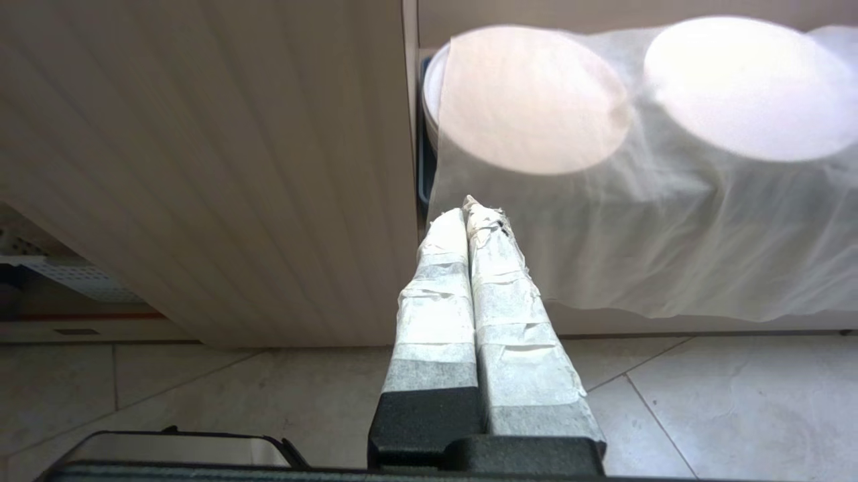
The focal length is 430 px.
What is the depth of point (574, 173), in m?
0.444
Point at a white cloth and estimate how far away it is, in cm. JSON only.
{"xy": [670, 221], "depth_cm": 48.1}
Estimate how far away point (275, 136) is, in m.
0.343
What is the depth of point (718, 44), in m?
0.534
